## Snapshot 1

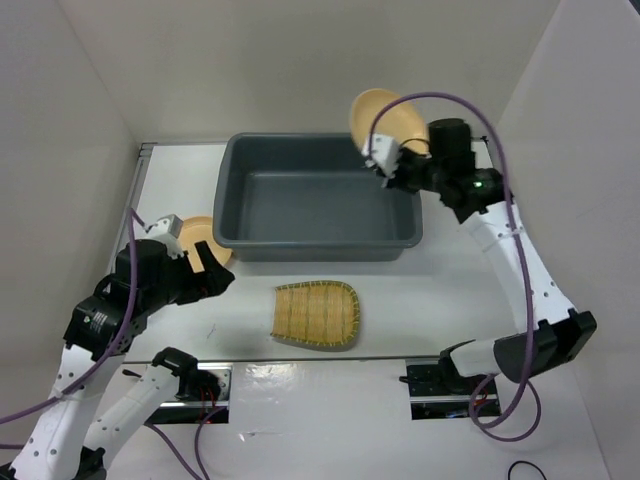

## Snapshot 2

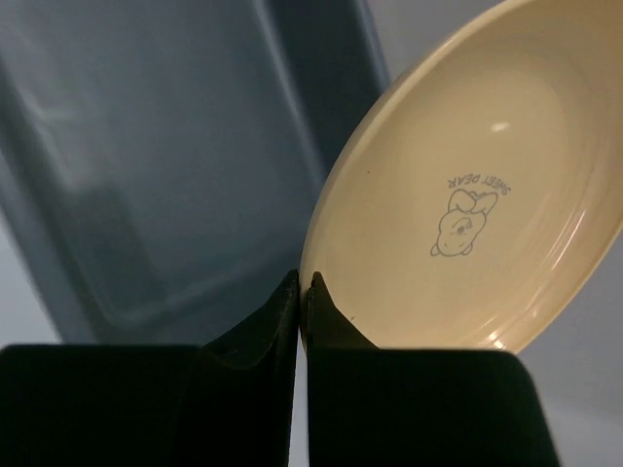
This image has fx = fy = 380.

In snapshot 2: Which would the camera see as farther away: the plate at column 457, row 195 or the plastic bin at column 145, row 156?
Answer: The more distant is the plastic bin.
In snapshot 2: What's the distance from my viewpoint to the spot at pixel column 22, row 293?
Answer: Approximately 0.346 m.
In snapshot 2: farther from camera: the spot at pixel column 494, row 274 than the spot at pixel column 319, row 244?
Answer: yes
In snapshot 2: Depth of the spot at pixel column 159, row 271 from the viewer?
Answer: 0.412 m, roughly.
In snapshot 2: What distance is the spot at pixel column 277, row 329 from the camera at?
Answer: Its depth is about 0.089 m.
